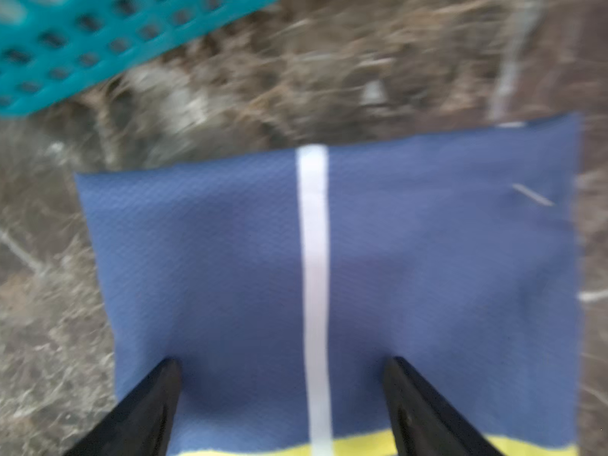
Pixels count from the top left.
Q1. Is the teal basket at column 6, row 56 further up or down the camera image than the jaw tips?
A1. up

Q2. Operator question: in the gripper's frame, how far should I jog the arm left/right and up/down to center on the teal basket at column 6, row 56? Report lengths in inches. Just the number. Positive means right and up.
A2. -2.8, 3.8

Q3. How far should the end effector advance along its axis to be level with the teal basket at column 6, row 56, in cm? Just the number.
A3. 1.6

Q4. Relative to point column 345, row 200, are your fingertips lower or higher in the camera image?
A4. lower

